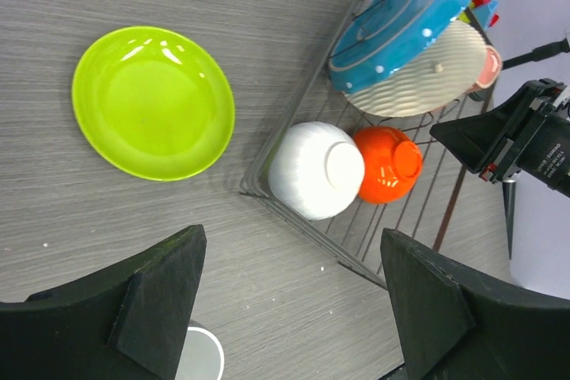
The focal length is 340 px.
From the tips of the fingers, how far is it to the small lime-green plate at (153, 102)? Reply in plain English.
From the end effector fingertips to the small lime-green plate it is 263 mm.
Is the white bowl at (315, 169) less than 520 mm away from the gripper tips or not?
Yes.
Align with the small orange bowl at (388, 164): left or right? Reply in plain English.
To bring the tool in line with the small orange bowl at (388, 164), nudge it right.
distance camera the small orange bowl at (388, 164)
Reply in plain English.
The depth of the small orange bowl at (388, 164) is 429 mm.
